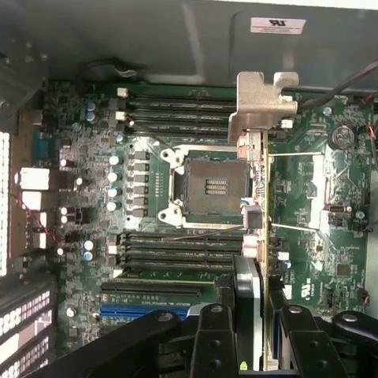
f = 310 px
A grasp on the empty CPU socket seen at x=214, y=186 requires a jaw opening of about 5.7 cm.
